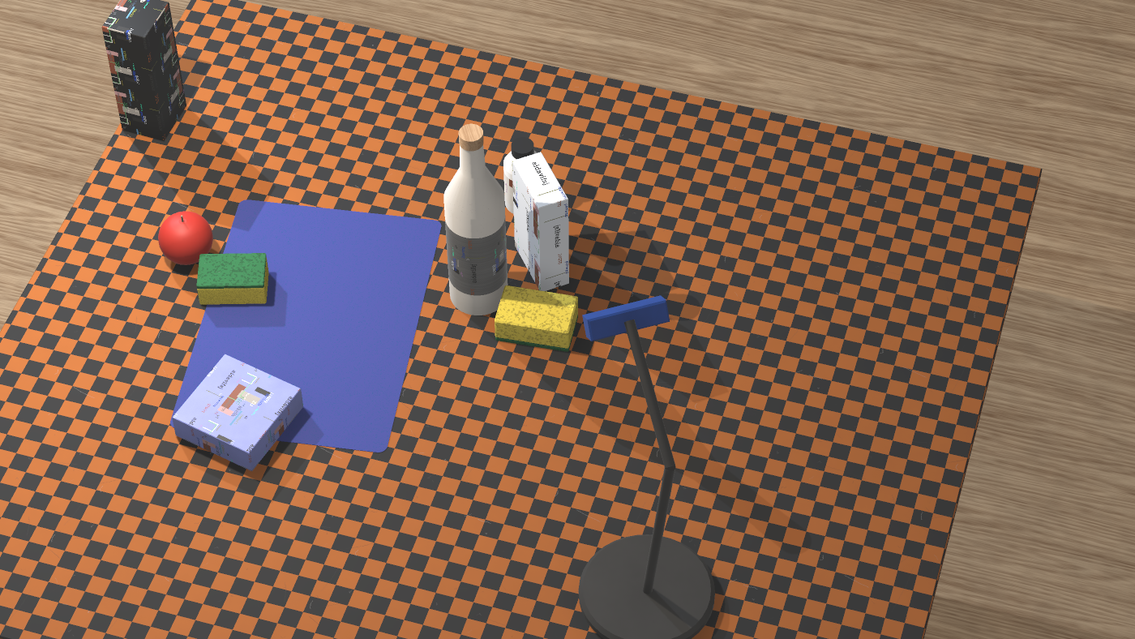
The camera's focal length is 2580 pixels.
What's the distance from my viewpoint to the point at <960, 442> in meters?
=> About 3.20 m.
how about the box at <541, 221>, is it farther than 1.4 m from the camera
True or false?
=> true
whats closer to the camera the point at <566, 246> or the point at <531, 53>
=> The point at <566, 246> is closer.
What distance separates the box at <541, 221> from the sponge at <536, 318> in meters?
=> About 0.12 m.
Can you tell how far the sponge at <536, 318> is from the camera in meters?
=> Approximately 3.28 m.
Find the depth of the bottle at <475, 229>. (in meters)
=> I'd estimate 3.21 m.
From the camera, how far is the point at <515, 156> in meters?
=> The camera is 3.38 m from the point at <515, 156>.
